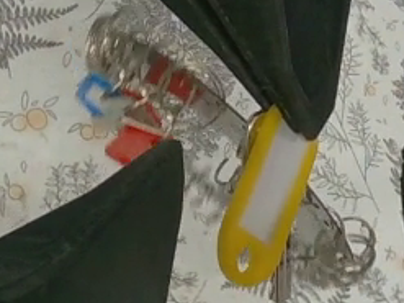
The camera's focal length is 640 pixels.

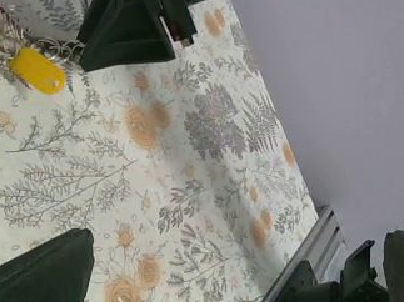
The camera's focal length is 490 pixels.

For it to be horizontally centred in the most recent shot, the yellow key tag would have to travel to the right.
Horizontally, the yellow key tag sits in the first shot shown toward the right.
